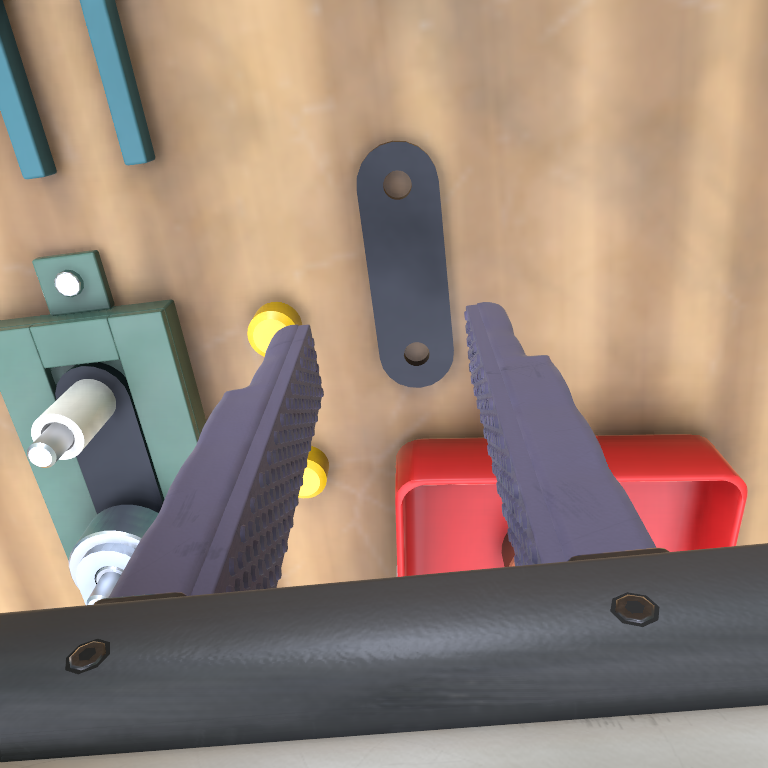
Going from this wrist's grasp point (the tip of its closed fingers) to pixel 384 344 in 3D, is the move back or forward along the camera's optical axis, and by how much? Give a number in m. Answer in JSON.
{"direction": "forward", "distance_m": 0.051}

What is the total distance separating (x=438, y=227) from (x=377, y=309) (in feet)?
0.123

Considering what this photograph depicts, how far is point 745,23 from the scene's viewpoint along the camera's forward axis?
0.708 ft

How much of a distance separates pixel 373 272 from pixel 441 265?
2.5 centimetres

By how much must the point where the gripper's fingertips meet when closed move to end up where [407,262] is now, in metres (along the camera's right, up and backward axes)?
(0.006, 0.034, -0.037)

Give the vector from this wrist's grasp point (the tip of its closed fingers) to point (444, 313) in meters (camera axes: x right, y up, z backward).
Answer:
(0.020, 0.016, -0.045)

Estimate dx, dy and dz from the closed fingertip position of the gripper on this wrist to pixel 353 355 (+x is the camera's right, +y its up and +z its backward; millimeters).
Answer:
(-14, 1, -58)

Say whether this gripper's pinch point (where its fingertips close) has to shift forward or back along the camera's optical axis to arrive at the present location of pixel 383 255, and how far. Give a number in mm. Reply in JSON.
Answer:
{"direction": "forward", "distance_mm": 36}

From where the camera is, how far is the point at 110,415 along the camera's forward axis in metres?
0.255

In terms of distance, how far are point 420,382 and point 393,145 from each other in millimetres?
89

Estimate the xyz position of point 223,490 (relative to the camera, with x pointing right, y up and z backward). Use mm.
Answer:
(-29, -19, -121)

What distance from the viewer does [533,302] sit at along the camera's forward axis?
10.07 inches

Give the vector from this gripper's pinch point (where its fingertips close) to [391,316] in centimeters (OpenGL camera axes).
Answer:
(0.0, 1.5, -4.6)

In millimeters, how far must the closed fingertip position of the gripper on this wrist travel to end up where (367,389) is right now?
66

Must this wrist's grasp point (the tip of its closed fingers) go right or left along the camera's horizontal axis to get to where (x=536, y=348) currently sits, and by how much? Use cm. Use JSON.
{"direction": "right", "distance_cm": 5.7}

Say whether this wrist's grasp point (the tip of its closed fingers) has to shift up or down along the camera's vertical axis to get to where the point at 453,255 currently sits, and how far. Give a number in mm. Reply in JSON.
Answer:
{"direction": "up", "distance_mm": 37}

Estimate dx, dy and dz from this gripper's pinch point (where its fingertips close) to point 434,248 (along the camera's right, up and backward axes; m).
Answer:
(0.016, 0.039, -0.035)

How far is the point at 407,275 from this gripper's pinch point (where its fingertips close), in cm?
5.0

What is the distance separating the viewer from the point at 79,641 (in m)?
0.076

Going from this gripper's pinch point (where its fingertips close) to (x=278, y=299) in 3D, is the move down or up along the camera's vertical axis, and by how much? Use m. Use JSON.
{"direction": "up", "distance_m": 0.022}
